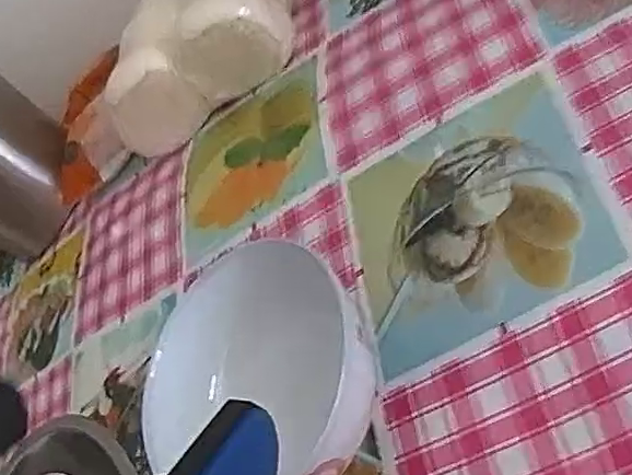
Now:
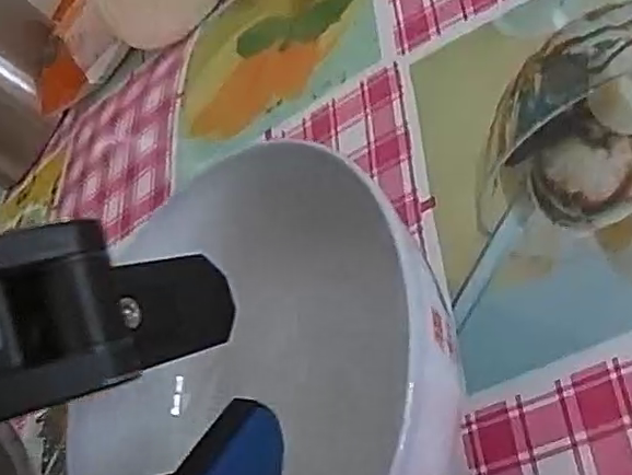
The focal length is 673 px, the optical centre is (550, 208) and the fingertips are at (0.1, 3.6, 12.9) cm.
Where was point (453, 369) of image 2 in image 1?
[373, 369]
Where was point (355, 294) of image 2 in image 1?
[317, 326]
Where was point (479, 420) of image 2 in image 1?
[390, 397]
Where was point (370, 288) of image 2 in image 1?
[325, 321]
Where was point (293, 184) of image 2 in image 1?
[274, 271]
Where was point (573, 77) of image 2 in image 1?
[445, 190]
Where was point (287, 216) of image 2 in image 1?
[270, 291]
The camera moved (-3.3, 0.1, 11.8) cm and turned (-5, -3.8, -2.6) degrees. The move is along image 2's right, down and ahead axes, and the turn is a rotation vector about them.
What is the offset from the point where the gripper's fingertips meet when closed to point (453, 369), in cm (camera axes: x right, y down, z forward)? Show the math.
Match in image 1: (373, 369)
Lens distortion: too large to triangulate
Estimated depth ≈ 11.7 cm
Right of the camera = (x − centre x) × depth / focal length = (453 − 550) × 11.7 / 673 = -1.7 cm
Down from the camera = (y − centre y) × depth / focal length = (369 − 208) × 11.7 / 673 = 2.8 cm
Offset = (right, down, depth) − fingertips = (-1.7, 2.8, 11.7) − (0.1, 3.6, 12.9) = (-1.8, -0.8, -1.2) cm
If I closed now, would that point be between the fingertips? maybe
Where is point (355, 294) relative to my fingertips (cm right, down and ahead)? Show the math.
Match in image 1: (317, 326)
Lens distortion: too large to triangulate
Estimated depth ≈ 14.3 cm
Right of the camera ≈ -4.3 cm
Down from the camera ≈ 1.9 cm
Offset = (right, down, depth) − fingertips = (-4.3, 1.9, 14.3) − (0.1, 3.6, 12.9) = (-4.4, -1.7, 1.4) cm
If I closed now, would that point be between the fingertips? no
